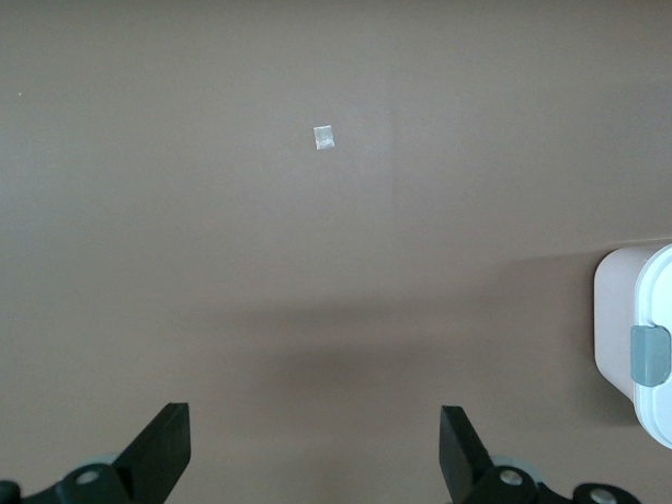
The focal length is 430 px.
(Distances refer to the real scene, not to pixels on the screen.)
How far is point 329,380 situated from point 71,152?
1.520 ft

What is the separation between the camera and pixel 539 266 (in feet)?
1.836

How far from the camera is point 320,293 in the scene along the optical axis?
0.578 m

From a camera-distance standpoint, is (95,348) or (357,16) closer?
(357,16)

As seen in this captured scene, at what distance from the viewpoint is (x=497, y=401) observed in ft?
1.932

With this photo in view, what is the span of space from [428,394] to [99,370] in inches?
18.42

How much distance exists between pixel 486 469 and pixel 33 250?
2.163ft

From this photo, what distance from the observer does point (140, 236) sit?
0.577 m

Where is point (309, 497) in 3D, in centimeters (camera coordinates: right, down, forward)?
(-3.9, 36.4, 62.3)

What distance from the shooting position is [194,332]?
1.945ft

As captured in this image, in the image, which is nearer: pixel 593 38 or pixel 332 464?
pixel 593 38

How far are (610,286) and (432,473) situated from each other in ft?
1.166

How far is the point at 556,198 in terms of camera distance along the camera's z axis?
54.7 centimetres

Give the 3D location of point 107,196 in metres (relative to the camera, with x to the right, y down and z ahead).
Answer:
(-0.305, -0.074, 0.571)

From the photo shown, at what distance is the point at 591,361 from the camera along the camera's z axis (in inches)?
22.60

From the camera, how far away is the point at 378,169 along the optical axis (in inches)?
21.74

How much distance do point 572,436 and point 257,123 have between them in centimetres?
61.4

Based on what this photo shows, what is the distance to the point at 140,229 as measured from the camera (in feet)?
1.889

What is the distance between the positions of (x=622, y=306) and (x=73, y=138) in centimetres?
71.2

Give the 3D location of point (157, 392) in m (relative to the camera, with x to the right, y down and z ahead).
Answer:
(-0.255, 0.201, 0.607)

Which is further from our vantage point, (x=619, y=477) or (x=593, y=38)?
(x=619, y=477)
